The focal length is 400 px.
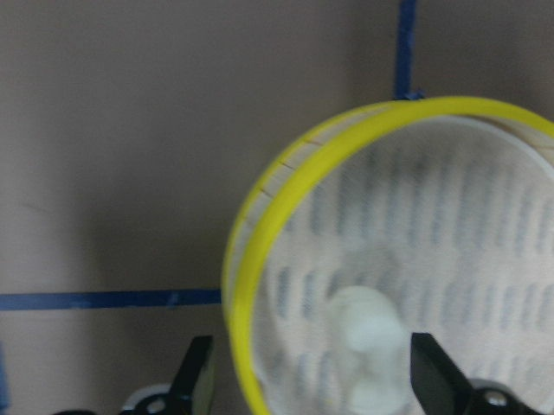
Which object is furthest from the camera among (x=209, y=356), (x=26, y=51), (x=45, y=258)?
(x=45, y=258)

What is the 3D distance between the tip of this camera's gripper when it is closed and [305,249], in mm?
68

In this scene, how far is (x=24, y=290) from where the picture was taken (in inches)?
9.13

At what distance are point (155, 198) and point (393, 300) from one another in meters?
0.15

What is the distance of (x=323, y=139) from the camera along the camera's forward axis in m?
0.20

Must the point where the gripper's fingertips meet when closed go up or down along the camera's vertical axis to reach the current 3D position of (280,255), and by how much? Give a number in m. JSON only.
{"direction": "up", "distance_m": 0.032}

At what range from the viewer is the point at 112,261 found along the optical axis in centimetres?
23.6

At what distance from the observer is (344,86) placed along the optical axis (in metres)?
0.23

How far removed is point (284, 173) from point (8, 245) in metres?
0.16

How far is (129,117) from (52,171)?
5.2cm

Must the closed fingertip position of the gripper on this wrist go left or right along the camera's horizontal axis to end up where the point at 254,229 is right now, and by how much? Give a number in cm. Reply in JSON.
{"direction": "left", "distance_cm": 2.5}

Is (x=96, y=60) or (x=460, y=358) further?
(x=460, y=358)

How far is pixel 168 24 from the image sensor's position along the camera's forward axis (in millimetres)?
215

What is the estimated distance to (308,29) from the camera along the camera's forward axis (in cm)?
22.5

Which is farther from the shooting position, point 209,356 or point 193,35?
point 193,35

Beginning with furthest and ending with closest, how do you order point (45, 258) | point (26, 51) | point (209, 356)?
point (45, 258) > point (26, 51) > point (209, 356)

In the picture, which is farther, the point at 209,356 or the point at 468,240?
the point at 468,240

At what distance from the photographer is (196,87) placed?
0.22 metres

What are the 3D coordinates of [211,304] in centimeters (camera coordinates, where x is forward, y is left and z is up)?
(24.9, 4.2, -5.9)

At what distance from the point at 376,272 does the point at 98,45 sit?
0.641 feet

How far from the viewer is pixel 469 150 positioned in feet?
0.72

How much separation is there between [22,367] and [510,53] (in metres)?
0.35

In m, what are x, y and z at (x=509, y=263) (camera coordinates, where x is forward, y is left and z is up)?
(0.237, -0.136, -0.032)

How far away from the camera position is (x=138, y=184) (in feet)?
0.75

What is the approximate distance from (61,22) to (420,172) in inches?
8.10

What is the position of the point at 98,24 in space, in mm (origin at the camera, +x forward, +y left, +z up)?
(210, 95, 97)

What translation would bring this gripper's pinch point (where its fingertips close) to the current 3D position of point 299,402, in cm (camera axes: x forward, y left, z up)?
(6.3, 0.1, -5.0)
